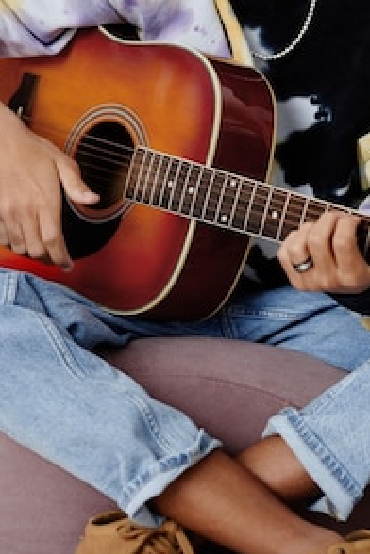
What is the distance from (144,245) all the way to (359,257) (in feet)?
1.02

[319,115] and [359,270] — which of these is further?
[319,115]

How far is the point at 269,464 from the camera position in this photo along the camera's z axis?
5.05 feet

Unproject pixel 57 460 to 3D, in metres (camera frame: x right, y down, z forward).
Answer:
(-0.13, 0.18, 1.52)

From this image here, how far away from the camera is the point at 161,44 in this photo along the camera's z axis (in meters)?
1.67

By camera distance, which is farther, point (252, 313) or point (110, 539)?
point (252, 313)

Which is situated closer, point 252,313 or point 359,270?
point 359,270

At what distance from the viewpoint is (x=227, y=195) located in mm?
1540

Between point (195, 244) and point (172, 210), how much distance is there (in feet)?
0.15

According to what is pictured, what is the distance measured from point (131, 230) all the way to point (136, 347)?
135mm

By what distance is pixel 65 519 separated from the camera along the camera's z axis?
1.61 metres

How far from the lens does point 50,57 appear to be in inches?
69.1

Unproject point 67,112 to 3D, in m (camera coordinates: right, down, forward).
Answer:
(-0.14, -0.19, 1.72)

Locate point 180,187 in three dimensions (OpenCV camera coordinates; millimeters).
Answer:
(-5, -95, 1577)

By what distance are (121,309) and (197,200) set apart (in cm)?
18

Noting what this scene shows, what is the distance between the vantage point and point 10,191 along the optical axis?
1.61 m

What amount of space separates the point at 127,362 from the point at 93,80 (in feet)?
1.08

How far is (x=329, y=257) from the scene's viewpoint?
141 cm

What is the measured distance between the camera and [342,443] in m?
1.52

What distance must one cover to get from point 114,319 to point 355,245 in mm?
392

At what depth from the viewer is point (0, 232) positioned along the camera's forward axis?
1.65 meters
